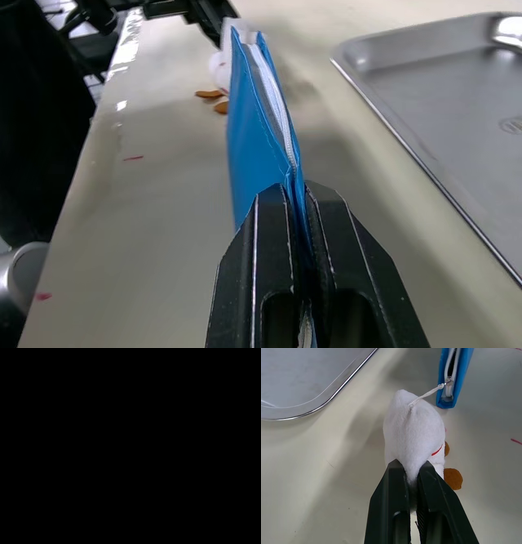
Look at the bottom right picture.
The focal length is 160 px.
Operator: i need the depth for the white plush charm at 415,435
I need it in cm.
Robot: 7.8 cm
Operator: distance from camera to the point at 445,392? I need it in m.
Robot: 0.153 m
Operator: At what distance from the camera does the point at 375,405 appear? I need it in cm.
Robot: 16.5 cm
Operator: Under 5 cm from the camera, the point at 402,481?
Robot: no
